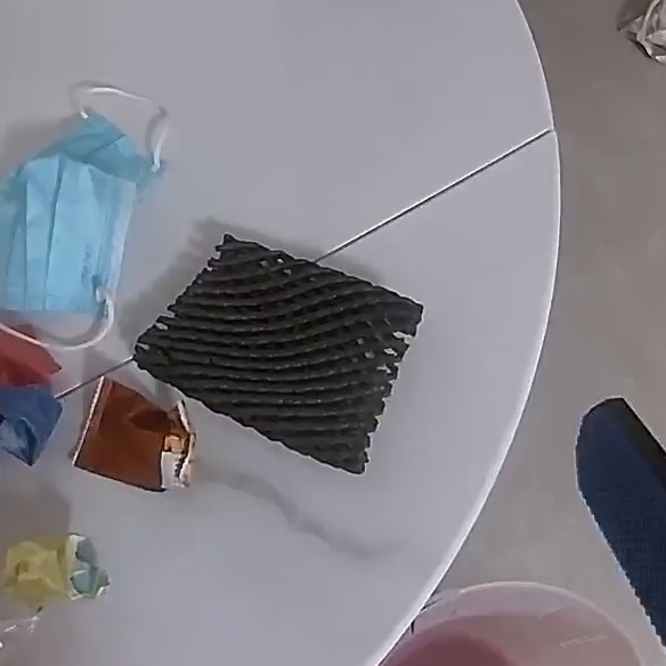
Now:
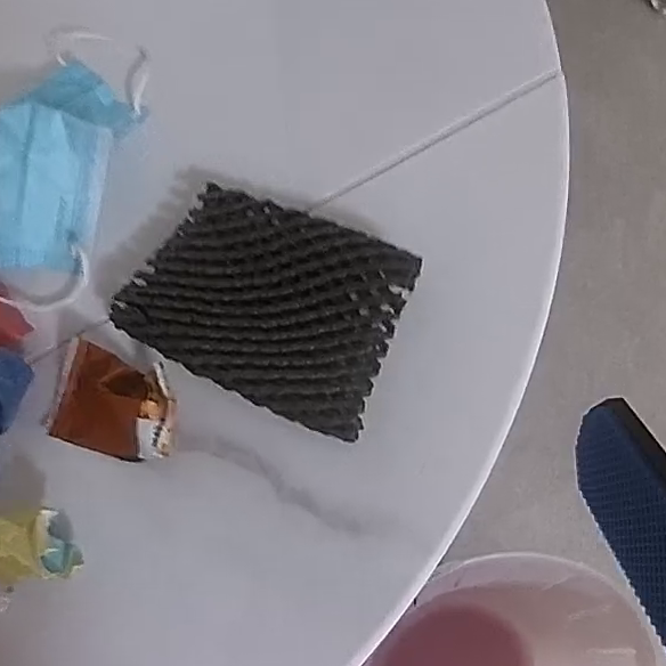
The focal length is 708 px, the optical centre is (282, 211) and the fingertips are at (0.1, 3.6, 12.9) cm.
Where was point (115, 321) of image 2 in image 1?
[139, 361]
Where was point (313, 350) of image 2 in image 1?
[323, 390]
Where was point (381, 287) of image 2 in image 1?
[386, 332]
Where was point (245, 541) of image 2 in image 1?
[260, 564]
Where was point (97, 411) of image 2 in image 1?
[122, 444]
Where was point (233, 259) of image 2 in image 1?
[248, 306]
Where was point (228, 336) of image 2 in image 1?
[245, 377]
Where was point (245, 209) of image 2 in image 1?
[260, 259]
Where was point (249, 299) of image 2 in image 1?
[263, 343]
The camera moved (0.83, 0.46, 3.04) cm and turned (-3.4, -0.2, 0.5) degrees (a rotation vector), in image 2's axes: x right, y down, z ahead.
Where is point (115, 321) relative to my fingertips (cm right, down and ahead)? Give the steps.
Same point in image 1: (139, 361)
Lens distortion: small
Without the rotation = (139, 361) rotated by (3.4, 0.2, -0.5) degrees = (144, 319)
Shift in x = 144 - 115 = 29 px
Pixels from centre = 144 - 282 = -138 px
Depth = (focal length * move right - pixels from centre * move ahead) / shift = (708 * 0.83 - (-138) * 3.04) / 29 = (587.64 - (-419.52)) / 29 = 1007.16 / 29 = 34.7 cm
Right of the camera: about -8.4 cm
Down from the camera: about 5.5 cm
Offset = (right, down, depth) - fingertips = (-8.4, 5.5, 34.7) - (0.1, 3.6, 12.9) = (-8.5, 1.9, 21.8) cm
Is that point where the fingertips would close? no
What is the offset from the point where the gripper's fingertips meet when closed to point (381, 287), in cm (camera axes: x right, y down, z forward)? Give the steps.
Same point in image 1: (386, 332)
Lens distortion: small
Without the rotation = (386, 332) rotated by (3.4, 0.2, -0.5) degrees = (389, 288)
Shift in x = 389 - 381 = 8 px, too small to triangulate
Estimated depth: about 33.5 cm
Right of the camera = (x - centre x) * depth / focal length = (381 - 282) * 33.5 / 708 = 4.7 cm
Down from the camera = (y - centre y) * depth / focal length = (287 - 211) * 33.5 / 708 = 3.6 cm
Offset = (right, down, depth) - fingertips = (4.7, 3.6, 33.5) - (0.1, 3.6, 12.9) = (4.6, 0.0, 20.6) cm
Is that point where the fingertips would close? no
